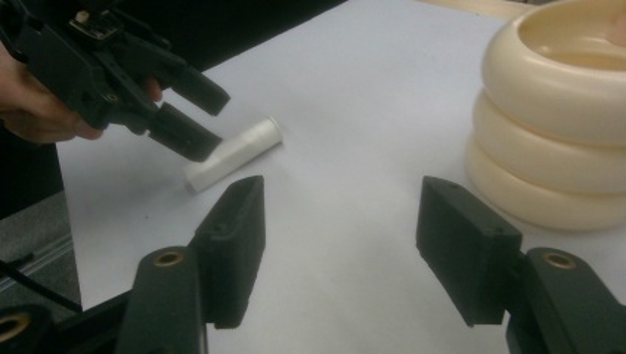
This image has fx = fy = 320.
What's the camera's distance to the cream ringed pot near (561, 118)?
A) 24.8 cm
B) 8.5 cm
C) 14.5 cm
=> C)
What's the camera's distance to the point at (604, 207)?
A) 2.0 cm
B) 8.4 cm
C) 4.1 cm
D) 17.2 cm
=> D)
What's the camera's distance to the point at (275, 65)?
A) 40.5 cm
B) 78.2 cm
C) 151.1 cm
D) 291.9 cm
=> A)
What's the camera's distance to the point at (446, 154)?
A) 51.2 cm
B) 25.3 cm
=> B)
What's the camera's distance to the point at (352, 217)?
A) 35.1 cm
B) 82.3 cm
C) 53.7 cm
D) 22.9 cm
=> D)
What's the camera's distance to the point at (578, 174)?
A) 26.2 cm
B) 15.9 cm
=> B)
